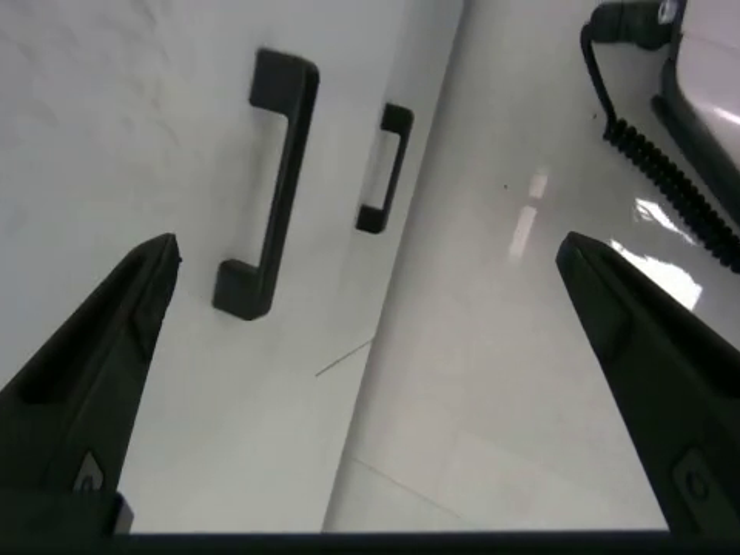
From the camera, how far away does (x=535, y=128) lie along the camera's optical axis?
0.482 metres

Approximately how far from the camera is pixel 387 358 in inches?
23.35

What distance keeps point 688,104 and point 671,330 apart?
0.988ft

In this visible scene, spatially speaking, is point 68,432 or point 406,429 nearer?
point 68,432

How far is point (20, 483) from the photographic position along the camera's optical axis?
6.3cm

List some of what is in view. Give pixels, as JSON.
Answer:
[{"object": "drawer handle", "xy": [289, 184]}]

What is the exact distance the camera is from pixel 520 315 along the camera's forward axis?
522 mm

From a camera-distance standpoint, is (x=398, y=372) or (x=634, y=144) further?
(x=398, y=372)

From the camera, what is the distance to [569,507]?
1.794ft

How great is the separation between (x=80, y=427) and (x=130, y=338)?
0.024 m

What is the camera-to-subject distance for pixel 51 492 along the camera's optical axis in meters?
0.062

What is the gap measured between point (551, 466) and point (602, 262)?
499mm

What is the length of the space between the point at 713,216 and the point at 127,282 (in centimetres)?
45.6

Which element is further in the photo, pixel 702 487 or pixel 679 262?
pixel 679 262

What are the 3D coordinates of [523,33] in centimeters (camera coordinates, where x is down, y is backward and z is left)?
(-22.3, -46.9, -13.8)

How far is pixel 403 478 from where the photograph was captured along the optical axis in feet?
2.022

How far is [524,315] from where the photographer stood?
1.711ft

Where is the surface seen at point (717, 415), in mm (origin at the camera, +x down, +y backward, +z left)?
(21, -78, -52)
